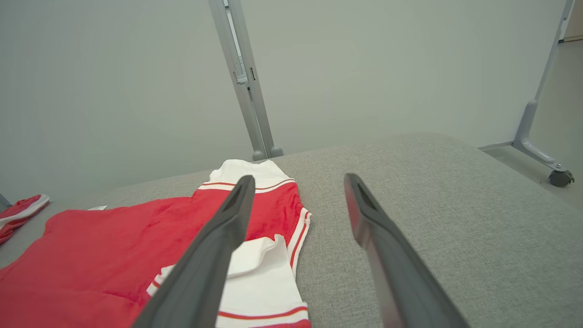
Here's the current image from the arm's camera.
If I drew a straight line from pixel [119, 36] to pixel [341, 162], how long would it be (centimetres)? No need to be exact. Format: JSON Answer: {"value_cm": 67}
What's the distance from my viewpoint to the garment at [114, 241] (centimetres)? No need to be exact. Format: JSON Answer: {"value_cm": 30}
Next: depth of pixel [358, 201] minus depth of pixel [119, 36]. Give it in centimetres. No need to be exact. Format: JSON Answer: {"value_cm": -49}
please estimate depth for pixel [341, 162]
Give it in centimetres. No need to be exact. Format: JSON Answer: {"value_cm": 40}
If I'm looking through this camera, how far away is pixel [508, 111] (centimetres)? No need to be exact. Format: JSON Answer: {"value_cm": 80}
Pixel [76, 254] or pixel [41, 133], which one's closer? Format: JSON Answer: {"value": "pixel [76, 254]"}
